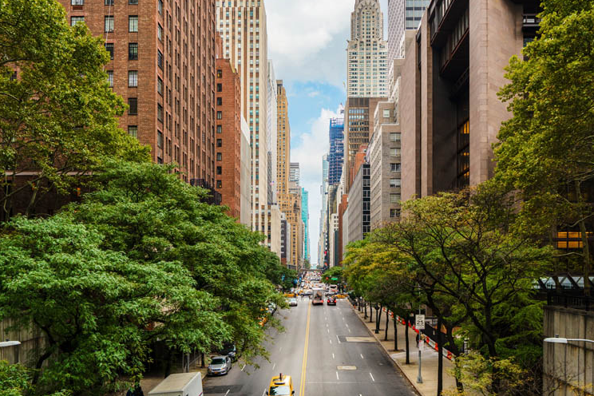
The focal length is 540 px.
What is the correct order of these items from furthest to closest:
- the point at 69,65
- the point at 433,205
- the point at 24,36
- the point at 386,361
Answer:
1. the point at 386,361
2. the point at 433,205
3. the point at 69,65
4. the point at 24,36

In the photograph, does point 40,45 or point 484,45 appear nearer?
point 40,45

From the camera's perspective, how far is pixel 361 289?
54.0 metres

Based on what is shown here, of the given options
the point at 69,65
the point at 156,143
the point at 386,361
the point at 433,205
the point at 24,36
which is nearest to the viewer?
the point at 24,36

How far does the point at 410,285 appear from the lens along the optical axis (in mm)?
31506

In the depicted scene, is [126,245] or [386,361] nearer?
[126,245]

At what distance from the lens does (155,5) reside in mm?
54098

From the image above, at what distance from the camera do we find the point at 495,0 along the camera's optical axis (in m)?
48.0

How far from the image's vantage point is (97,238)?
19.9 metres

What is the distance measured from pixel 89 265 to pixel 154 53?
40.9 metres

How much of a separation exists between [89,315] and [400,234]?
15.9 meters

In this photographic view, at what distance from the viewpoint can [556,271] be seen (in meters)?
38.9

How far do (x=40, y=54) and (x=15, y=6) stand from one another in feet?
6.83

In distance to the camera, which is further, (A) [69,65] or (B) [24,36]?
(A) [69,65]

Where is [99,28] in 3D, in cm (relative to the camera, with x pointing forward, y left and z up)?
(5371, 2016, 1730)

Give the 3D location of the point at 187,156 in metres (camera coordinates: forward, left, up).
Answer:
(68.27, 14.03, 5.37)

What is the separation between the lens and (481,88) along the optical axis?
47473mm

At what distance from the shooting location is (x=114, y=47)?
175 feet

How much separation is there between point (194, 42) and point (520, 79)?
2271 inches

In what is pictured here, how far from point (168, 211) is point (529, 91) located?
669 inches

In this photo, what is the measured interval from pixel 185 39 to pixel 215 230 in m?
45.0

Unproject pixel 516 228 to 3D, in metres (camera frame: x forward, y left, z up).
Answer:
(27.32, -10.97, -1.52)

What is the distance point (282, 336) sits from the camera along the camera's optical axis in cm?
5789
